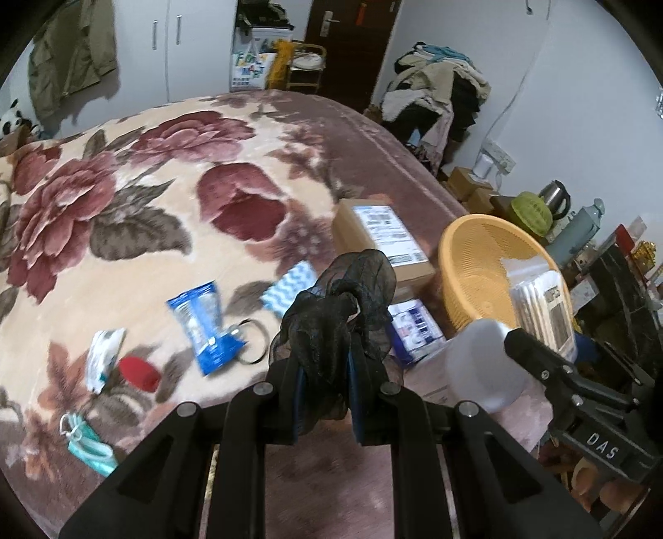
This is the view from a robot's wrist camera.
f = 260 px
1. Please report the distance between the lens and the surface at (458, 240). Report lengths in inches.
15.6in
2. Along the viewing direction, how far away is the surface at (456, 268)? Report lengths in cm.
42.3cm
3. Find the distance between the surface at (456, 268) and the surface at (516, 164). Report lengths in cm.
135.7cm
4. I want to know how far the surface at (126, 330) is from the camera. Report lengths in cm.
27.4cm
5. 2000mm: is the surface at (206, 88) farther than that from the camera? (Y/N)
N
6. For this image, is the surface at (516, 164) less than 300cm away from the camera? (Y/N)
Y
